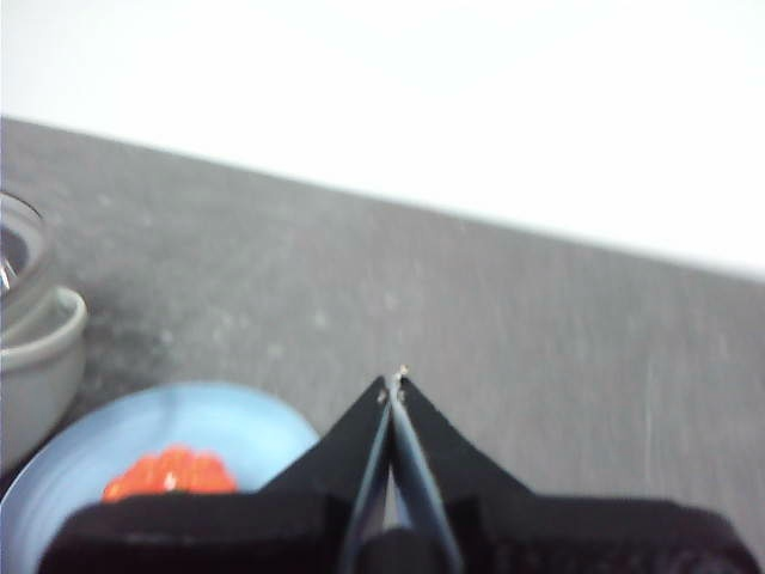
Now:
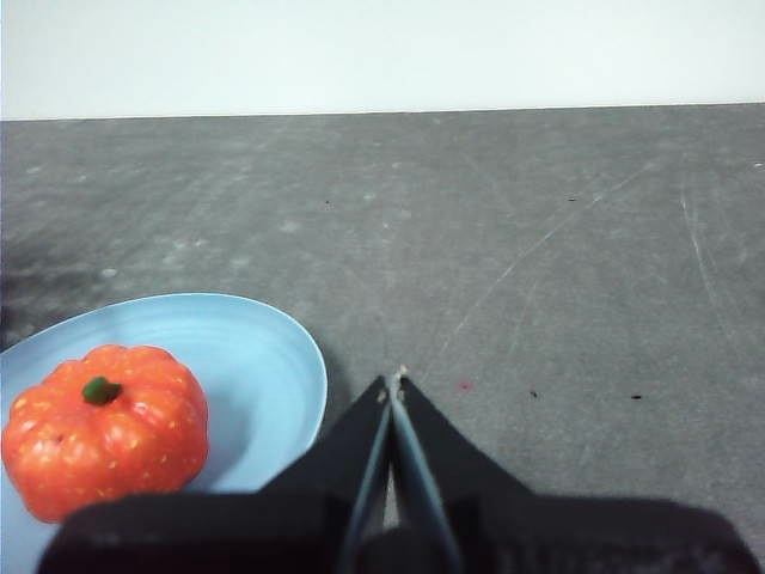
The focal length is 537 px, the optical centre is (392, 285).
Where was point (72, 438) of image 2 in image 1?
hidden
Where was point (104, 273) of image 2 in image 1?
[163, 337]
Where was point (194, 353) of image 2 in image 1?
[231, 439]
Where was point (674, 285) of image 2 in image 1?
[623, 453]
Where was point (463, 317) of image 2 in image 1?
hidden
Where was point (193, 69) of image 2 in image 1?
[257, 130]
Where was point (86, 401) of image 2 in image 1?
hidden
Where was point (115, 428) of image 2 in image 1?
hidden
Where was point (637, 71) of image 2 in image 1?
[644, 218]
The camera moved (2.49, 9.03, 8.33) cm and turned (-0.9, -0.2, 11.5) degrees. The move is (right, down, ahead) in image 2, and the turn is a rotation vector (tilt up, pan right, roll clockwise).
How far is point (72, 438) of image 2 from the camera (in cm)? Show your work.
In image 1: hidden, so can't triangulate
Depth by eye ≈ 20.6 cm
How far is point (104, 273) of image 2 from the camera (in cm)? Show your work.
In image 1: (163, 337)
Lens distortion: small
Corrected for the turn = (163, 337) rotated by (0.9, 0.2, -11.5) degrees = (180, 373)
Disparity in y = 373 − 273 = 100 px
Pixels from centre = 373 − 285 = 88 px
Depth = (focal length × move down − pixels from centre × move ahead) ÷ disparity = (537 × 9.03 − 88 × 8.33) ÷ 100 = (4849.11 − 733.04) ÷ 100 = 4116.07 ÷ 100 = 41.2 cm
